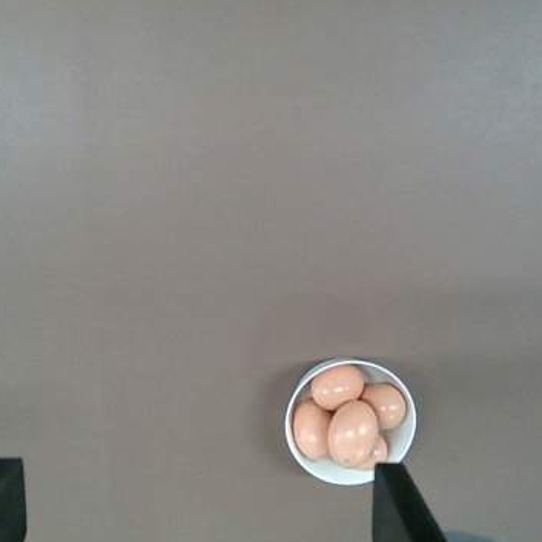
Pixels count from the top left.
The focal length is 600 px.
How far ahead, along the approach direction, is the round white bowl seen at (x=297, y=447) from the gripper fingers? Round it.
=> 36 cm.
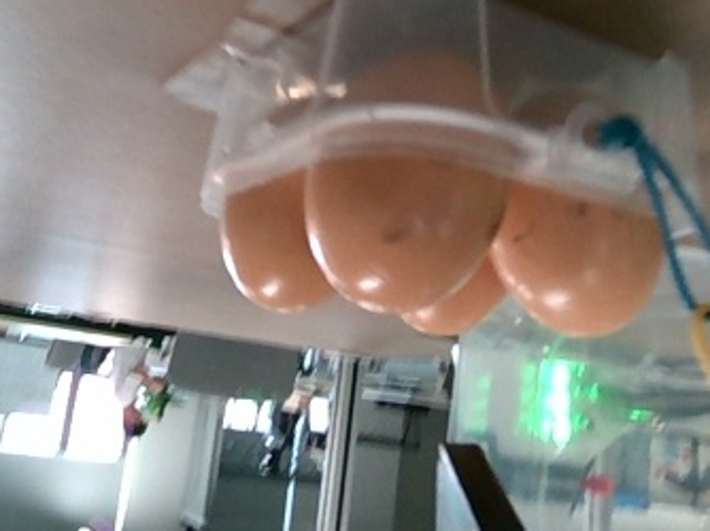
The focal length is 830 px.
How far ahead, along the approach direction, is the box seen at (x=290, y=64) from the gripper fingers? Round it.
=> 4 cm.
